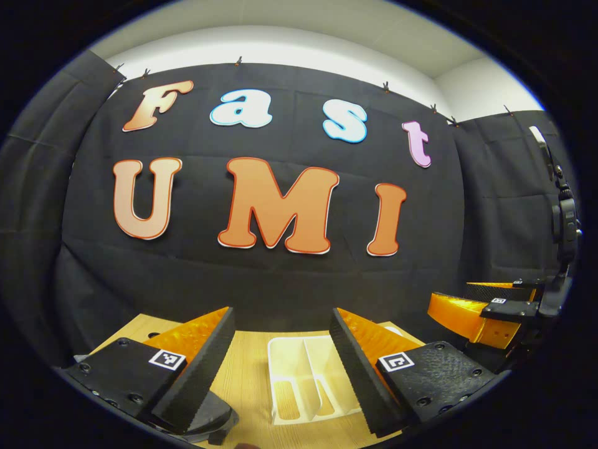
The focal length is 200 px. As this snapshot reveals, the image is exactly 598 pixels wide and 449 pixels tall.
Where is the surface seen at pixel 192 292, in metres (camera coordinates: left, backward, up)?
(0.376, -0.598, -0.275)

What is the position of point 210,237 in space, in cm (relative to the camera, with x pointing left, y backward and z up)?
(28.6, -59.6, -4.6)

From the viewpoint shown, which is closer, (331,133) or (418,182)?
(331,133)

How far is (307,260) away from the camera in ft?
2.136

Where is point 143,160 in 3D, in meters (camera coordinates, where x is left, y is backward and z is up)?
(0.554, -0.523, 0.271)

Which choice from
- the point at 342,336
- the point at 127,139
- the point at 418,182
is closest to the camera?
the point at 342,336

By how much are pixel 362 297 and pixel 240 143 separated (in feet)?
2.560

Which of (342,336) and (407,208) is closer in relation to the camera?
(342,336)

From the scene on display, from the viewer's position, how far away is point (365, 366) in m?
0.062

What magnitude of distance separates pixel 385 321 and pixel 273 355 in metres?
0.623

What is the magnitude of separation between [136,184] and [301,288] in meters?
0.732

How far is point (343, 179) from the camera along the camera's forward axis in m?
0.647

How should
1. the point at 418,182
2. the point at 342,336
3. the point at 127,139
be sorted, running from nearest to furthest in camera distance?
the point at 342,336
the point at 127,139
the point at 418,182

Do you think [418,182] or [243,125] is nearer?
[243,125]

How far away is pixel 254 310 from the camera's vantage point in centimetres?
64.5

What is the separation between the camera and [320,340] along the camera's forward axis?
415mm

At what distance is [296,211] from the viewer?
1.991ft

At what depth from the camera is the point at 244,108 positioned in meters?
0.572

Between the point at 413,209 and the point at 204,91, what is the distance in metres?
1.007

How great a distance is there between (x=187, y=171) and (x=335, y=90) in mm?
663

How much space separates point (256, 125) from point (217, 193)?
0.293 metres

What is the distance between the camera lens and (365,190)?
674mm

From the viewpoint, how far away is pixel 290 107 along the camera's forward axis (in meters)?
0.587
